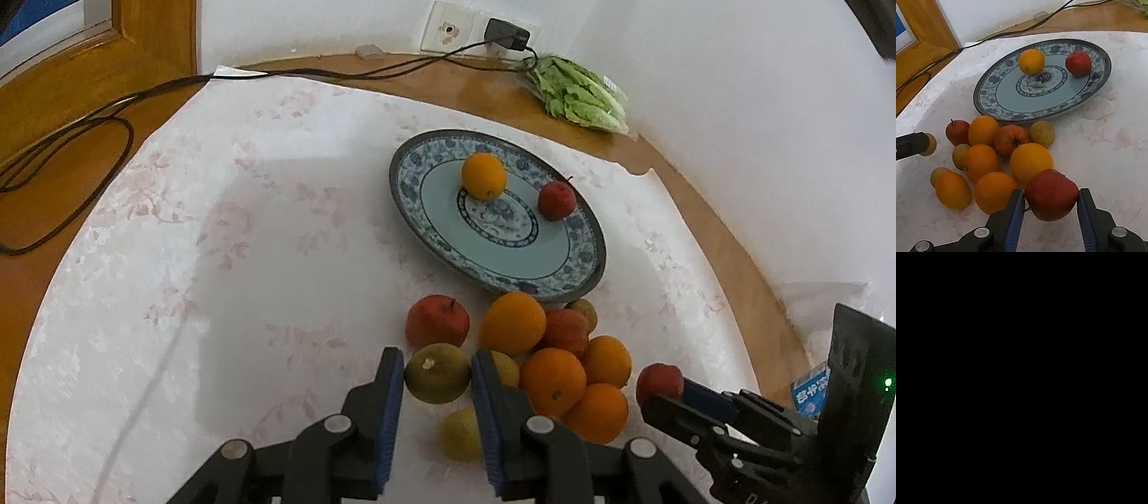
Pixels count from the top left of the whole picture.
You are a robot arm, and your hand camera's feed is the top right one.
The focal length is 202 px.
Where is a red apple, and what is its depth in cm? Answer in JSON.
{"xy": [1051, 199], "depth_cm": 10.5}
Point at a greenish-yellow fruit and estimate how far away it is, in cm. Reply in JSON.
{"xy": [931, 145], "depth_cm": 17.0}
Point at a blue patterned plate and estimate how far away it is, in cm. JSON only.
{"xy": [993, 102], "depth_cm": 23.9}
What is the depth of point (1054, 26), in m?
0.394
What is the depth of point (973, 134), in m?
0.181
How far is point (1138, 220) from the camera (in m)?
0.125
